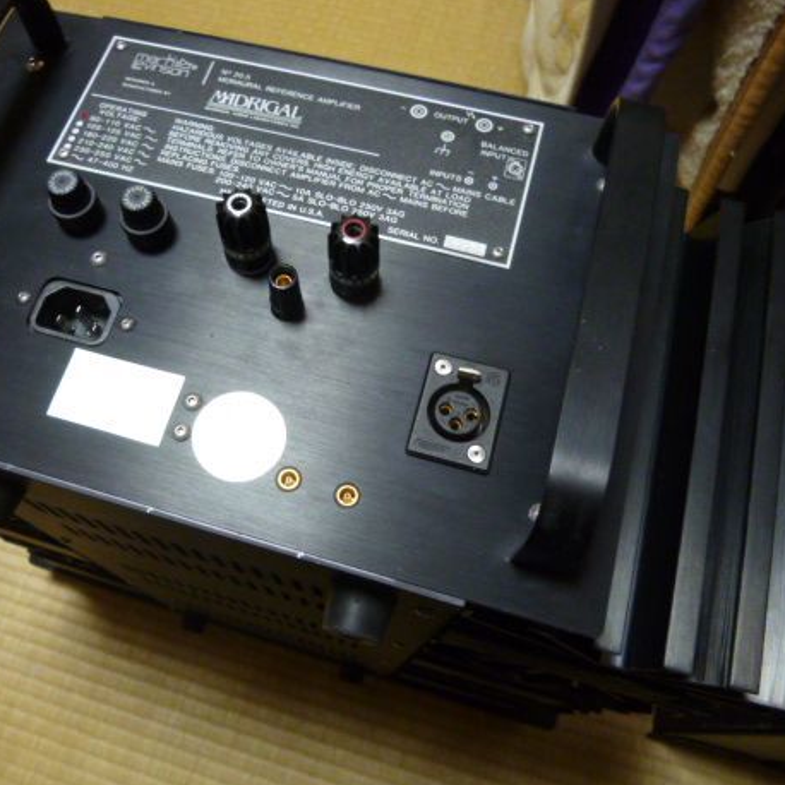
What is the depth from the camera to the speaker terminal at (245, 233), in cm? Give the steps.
Opposite edges: (236, 190), (253, 277)
Actual size across the line of sight ~ 3.0 cm
Size in the image = sqrt((253 - 236)**2 + (277 - 190)**2) = 89 px
Focal length ~ 760 px
Depth = focal length * actual size / size in the image = 760 * 3.0 / 89 = 25.6 cm
